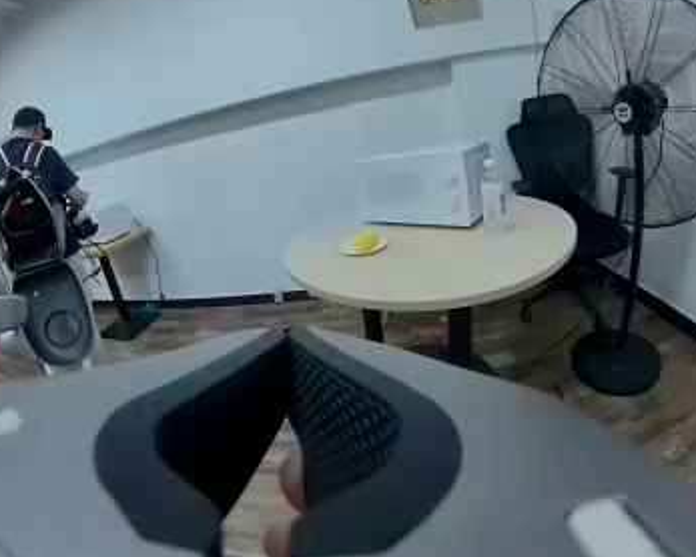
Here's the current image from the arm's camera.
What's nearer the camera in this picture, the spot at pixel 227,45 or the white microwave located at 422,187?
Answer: the white microwave located at 422,187
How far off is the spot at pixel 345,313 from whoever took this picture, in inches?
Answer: 82.7 in
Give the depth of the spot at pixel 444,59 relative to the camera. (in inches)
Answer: 58.6 in
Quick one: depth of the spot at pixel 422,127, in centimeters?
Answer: 178.3 cm
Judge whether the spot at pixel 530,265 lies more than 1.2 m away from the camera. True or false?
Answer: false
